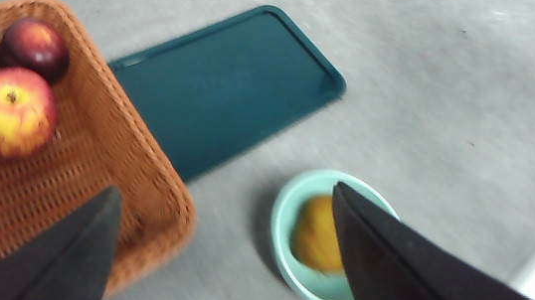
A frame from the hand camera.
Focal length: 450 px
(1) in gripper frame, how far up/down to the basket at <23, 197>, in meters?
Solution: down: 0.154 meters
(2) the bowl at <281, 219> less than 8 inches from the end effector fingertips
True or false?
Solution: false
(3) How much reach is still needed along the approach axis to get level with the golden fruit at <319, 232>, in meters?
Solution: around 0.222 meters
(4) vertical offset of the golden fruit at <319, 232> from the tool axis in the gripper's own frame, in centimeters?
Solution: down: 18.6 centimeters
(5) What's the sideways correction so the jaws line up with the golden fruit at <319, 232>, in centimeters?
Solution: right: 7.9 centimeters
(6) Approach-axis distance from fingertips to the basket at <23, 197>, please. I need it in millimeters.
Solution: around 230 millimeters
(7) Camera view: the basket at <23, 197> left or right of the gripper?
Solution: left
